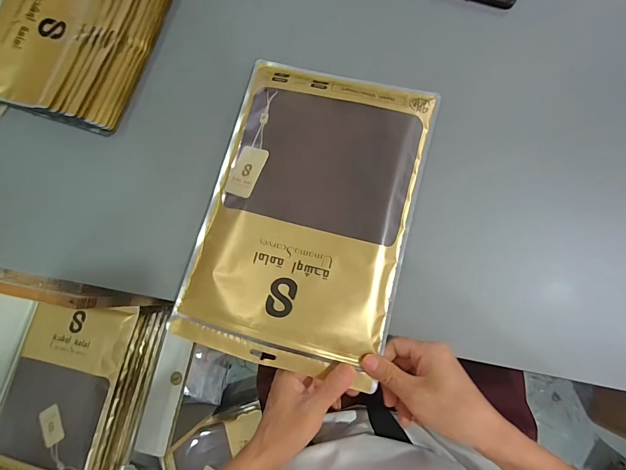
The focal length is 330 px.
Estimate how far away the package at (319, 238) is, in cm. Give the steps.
Edges: (334, 76), (269, 366)
Physical size ≈ 35.4 cm
Size in the image = √((334 − 269)² + (366 − 76)²) = 297 px
Distance = focal length × physical size / size in the image = 330 × 35.4 / 297 = 39.3 cm
